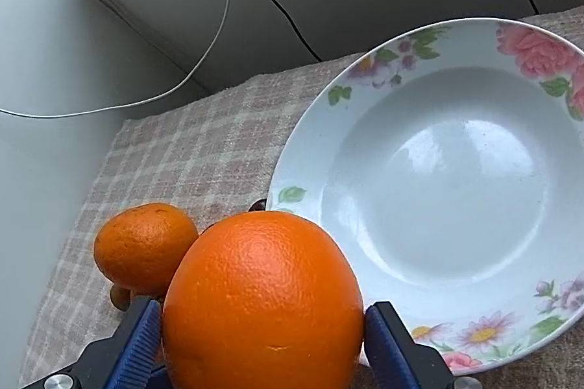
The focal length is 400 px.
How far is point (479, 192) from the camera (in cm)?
16.4
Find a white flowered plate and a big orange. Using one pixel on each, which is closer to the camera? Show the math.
White flowered plate: pixel (469, 163), depth ~ 17.3 cm
Big orange: pixel (263, 306), depth ~ 10.0 cm
Comparison: 10.0 < 17.3
Answer: big orange
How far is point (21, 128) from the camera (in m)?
0.430
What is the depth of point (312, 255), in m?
0.112
